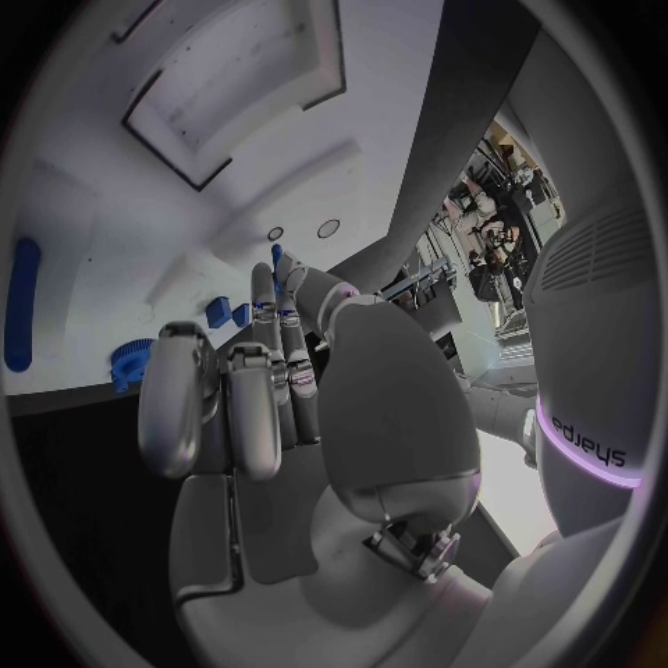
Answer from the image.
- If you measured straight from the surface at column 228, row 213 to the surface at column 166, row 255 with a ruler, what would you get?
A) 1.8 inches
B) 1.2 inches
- A
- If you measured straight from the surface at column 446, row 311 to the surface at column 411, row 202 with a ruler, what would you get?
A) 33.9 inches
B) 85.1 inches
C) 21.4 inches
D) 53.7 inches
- D
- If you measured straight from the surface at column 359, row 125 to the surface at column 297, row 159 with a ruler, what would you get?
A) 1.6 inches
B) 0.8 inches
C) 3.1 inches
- A
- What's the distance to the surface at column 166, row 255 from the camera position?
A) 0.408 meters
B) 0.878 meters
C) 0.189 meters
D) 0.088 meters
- D
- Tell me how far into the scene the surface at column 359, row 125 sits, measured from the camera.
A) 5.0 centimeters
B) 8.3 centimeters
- B
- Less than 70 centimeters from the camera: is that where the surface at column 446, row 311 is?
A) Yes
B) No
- B
